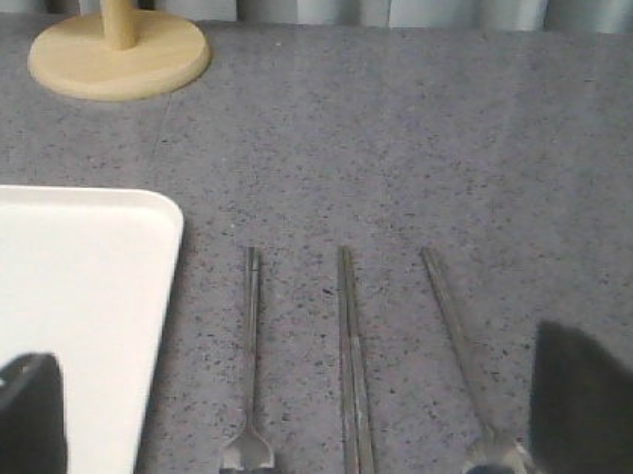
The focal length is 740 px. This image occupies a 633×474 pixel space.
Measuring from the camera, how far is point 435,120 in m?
0.571

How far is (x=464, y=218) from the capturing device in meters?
0.480

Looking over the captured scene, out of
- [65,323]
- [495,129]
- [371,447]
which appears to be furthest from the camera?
[495,129]

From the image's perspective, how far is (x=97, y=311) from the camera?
0.401 meters

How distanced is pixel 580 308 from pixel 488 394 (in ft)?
0.288

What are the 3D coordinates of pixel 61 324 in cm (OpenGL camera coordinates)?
(-13.4, -4.6, -39.2)

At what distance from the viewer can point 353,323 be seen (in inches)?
15.85

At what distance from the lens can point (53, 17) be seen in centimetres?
68.0

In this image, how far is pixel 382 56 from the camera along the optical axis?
0.649 metres

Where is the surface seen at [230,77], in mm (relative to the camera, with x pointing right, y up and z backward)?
(-71, 132, -609)

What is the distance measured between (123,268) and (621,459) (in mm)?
364

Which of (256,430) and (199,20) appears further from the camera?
(199,20)

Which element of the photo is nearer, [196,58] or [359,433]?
[359,433]

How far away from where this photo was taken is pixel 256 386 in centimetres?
37.2

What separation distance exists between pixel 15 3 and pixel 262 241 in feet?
1.338

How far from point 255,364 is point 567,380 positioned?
0.942ft

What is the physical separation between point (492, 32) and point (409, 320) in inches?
15.29

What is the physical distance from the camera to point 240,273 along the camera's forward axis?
43.2 cm

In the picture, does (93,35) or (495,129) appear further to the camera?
(93,35)

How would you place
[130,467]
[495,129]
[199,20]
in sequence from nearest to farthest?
[130,467] → [495,129] → [199,20]

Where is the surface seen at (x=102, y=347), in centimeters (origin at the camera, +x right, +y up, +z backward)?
(-11.0, -5.6, -38.3)

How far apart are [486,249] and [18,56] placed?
1.375 feet

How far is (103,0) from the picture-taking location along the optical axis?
594 mm
